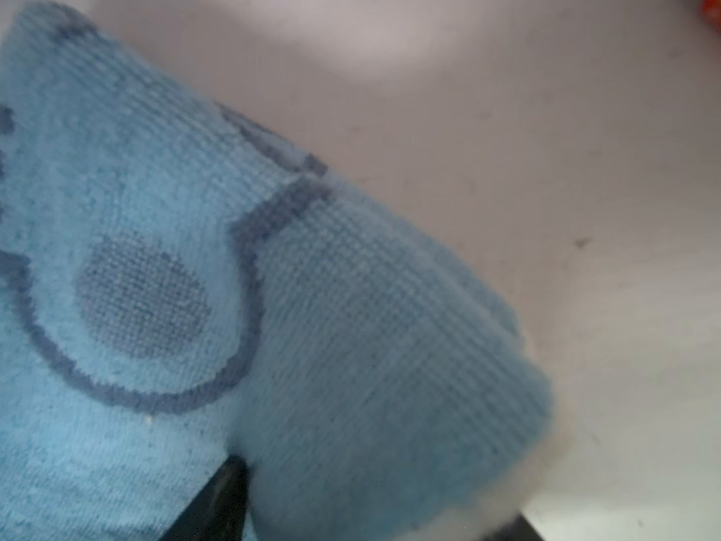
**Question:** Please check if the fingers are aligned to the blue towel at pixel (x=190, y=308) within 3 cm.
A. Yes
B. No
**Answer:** B. No

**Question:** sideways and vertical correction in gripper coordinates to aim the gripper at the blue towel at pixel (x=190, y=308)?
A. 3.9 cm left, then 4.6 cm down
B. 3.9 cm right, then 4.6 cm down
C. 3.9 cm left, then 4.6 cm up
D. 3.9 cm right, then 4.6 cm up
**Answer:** C. 3.9 cm left, then 4.6 cm up

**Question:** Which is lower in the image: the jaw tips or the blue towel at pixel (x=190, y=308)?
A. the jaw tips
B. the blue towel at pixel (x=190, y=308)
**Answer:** A. the jaw tips

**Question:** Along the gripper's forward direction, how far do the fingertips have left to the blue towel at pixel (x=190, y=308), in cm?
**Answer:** 0.6 cm

